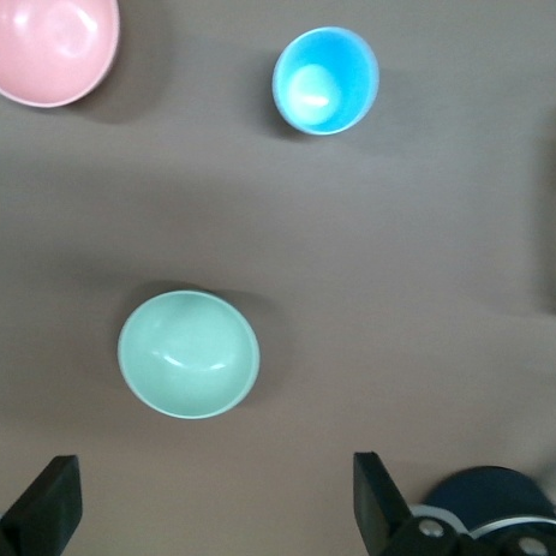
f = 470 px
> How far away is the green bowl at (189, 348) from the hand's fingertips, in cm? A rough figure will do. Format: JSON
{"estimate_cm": 34}
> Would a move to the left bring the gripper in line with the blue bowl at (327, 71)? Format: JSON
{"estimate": false}
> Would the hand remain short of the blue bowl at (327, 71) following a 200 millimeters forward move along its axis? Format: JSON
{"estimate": true}
